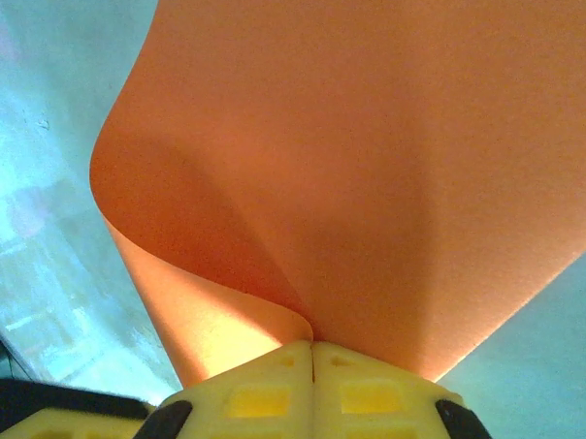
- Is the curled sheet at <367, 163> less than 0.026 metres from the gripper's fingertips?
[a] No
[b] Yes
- [a]
